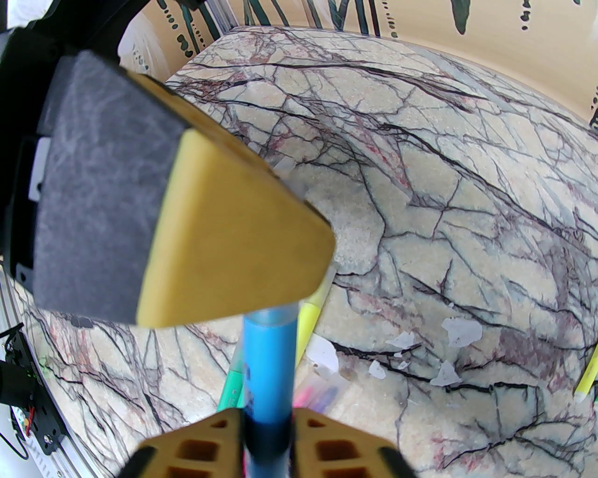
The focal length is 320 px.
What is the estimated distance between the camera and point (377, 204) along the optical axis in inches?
10.72

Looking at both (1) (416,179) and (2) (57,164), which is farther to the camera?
(1) (416,179)

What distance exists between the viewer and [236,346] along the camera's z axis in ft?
0.828

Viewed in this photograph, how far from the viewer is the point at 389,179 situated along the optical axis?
0.280 meters

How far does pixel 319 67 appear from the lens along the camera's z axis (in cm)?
39.6

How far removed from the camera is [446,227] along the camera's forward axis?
0.241 m

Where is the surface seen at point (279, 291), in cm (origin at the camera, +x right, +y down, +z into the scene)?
(0.2, 1.0, 6.3)

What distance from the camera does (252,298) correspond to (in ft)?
0.196

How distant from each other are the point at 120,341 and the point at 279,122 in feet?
1.015

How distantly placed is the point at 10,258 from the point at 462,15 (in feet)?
1.750

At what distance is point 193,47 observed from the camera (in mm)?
589

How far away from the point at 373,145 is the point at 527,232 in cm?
18.5

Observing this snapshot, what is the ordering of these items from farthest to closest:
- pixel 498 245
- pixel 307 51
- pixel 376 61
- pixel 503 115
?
pixel 307 51 → pixel 376 61 → pixel 503 115 → pixel 498 245

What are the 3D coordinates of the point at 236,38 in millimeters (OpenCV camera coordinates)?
(-65, -408, 526)

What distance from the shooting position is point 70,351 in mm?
305

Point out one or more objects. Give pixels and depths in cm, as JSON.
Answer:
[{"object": "blue pen", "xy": [271, 360], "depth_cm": 7.4}]

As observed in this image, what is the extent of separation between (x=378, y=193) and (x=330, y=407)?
0.191m

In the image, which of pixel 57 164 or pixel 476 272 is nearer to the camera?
pixel 57 164
